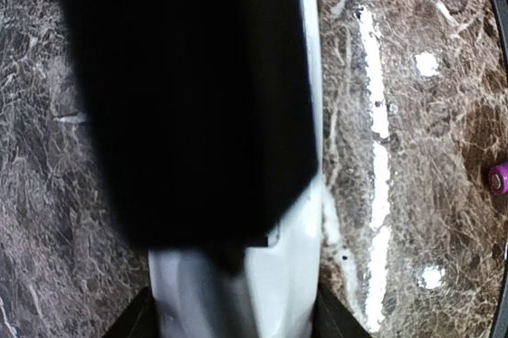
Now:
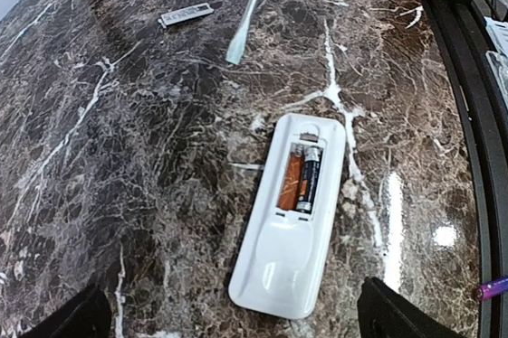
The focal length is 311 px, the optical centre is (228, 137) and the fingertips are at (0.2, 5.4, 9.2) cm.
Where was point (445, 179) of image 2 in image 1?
[462, 88]
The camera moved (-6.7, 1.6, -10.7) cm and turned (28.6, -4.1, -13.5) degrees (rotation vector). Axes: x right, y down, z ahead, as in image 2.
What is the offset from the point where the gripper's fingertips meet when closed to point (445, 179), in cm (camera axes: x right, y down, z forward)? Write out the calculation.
In image 1: (462, 88)
Lens distortion: large, but it mostly cancels out here
Corrected for the turn = (462, 88) rotated by (-28.6, 4.1, 13.5) degrees = (511, 320)
Parallax in y = 320 - 179 = 141 px
Pixels from centre = 320 - 137 = 183 px
Depth = (focal length * move down - pixels from centre * move ahead) / parallax = (311 * 1.6 - 183 * (-10.7)) / 141 = (497.6 - (-1958.1)) / 141 = 2455.7 / 141 = 17.4 cm
Right of the camera: about 14.7 cm
Down from the camera: about 2.8 cm
From the fingertips = (right, down, depth) - fingertips = (14.7, 2.8, 17.4) - (0.2, 5.4, 9.2) = (14.5, -2.6, 8.2) cm
Between the fingers? no
